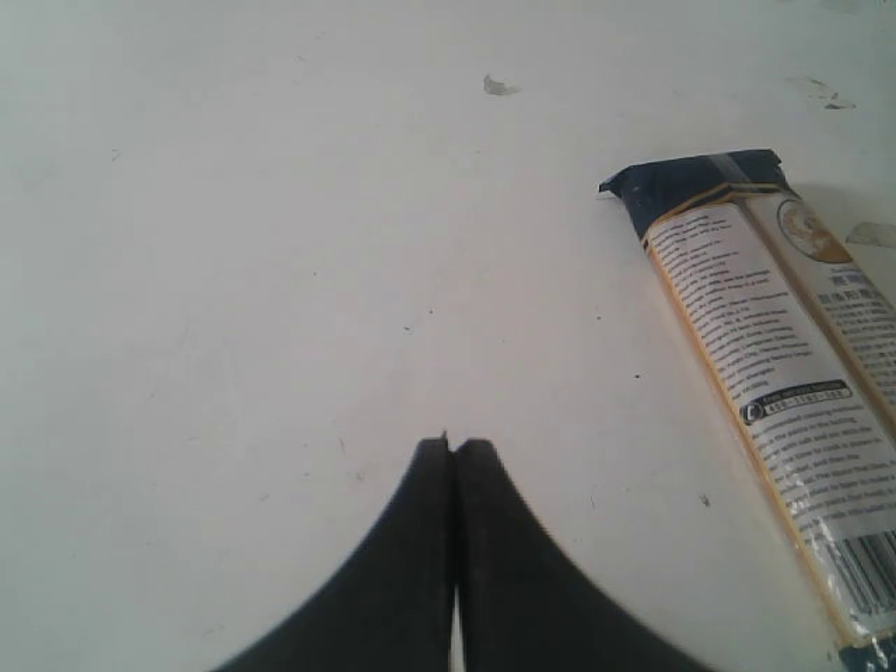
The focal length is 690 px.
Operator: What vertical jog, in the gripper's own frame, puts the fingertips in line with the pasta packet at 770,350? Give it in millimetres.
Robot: Move the gripper 39 millimetres down.
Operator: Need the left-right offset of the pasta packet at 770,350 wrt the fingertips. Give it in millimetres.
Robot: Around 124 millimetres right.
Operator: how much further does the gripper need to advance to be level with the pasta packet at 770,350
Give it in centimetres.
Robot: That'd be 14.5 centimetres.
